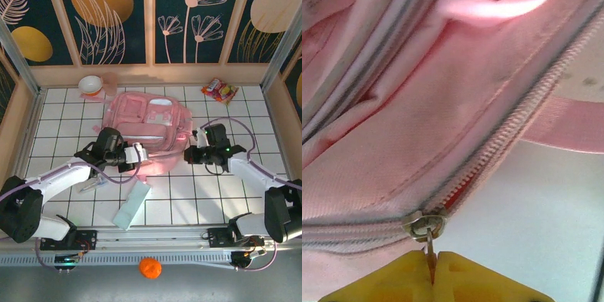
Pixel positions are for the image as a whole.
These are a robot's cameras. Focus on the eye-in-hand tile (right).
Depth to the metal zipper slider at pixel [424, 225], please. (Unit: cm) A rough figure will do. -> 9 cm
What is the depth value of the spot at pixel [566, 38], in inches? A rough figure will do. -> 4 in
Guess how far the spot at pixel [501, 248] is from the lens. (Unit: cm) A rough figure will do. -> 17 cm
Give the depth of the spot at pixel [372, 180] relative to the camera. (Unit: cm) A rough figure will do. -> 9 cm
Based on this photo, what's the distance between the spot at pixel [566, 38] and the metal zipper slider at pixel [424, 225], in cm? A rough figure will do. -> 7 cm
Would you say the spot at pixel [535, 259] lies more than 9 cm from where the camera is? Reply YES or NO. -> YES
